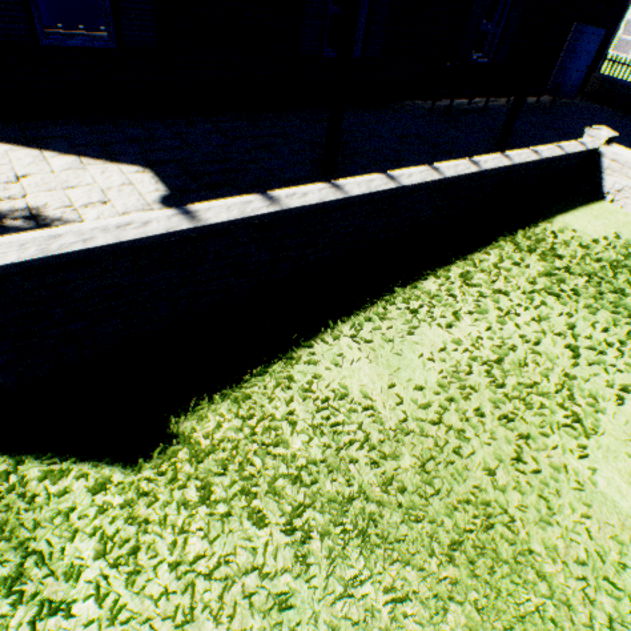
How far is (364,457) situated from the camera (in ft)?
11.7

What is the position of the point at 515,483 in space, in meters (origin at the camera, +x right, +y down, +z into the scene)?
(1.68, 1.39, 3.42)

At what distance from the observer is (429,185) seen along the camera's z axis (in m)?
5.23

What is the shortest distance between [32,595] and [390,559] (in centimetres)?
231

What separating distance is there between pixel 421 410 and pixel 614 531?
1732mm

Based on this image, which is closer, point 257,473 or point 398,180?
point 257,473

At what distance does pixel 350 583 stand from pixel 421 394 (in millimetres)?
1728

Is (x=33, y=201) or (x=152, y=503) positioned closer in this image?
(x=152, y=503)

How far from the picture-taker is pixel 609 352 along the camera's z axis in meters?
4.54

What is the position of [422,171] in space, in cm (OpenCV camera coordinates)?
(135, -180, 515)

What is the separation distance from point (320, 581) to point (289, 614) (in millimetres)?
268

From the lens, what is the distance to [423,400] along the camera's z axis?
13.0 feet

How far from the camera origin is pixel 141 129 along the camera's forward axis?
279 inches

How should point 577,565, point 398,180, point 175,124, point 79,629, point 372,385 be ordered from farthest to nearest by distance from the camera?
1. point 175,124
2. point 398,180
3. point 372,385
4. point 577,565
5. point 79,629

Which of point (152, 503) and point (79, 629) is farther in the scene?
point (152, 503)

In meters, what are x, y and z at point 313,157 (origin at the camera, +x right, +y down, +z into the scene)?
(0.01, -2.68, 7.18)

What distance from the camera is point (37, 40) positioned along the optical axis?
637cm

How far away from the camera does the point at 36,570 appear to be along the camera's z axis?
9.89 ft

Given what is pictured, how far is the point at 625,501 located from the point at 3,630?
14.7 ft

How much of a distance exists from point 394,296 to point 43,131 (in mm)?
5698

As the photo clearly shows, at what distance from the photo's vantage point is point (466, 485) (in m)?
3.41

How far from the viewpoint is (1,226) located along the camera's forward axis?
15.3 feet

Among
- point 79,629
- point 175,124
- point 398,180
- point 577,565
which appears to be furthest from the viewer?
point 175,124
